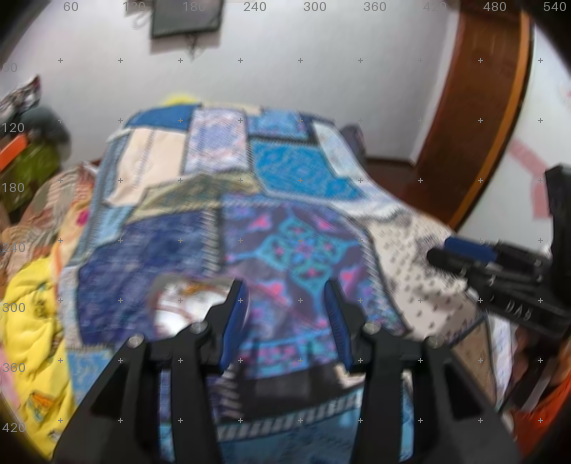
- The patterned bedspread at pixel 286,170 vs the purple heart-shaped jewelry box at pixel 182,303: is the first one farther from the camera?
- yes
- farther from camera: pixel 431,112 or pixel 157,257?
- pixel 431,112
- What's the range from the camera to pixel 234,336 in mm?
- 82 mm
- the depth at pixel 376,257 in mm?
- 281 mm
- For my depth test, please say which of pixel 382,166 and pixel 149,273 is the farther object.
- pixel 382,166
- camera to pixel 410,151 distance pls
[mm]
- 1861 mm
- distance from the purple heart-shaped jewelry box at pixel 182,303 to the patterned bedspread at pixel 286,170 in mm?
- 423 mm
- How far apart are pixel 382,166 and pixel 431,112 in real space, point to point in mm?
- 773 mm
